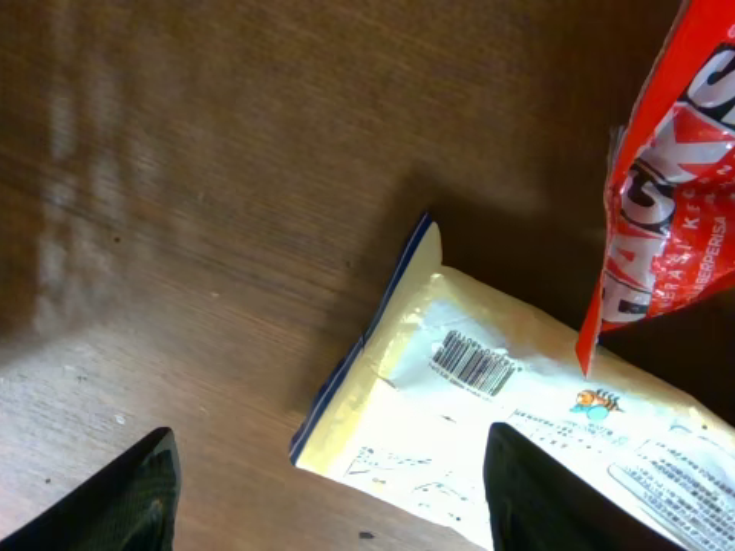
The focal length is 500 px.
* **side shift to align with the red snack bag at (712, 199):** Right by 0.108 metres.
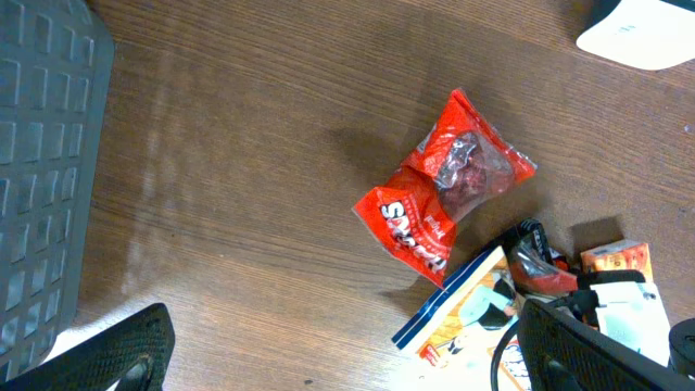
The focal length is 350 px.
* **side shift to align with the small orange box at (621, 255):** Right by 0.257 metres.
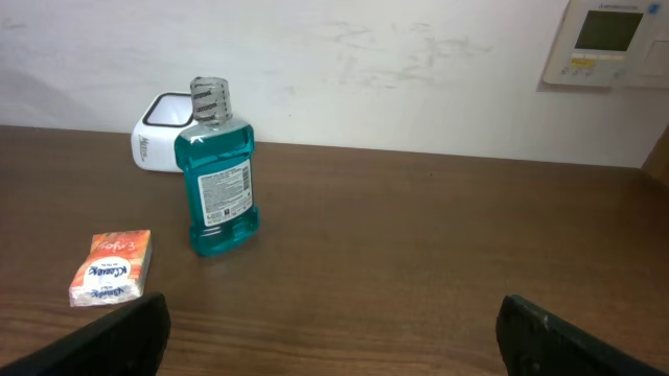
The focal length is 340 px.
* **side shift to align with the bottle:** Left by 0.107 metres.
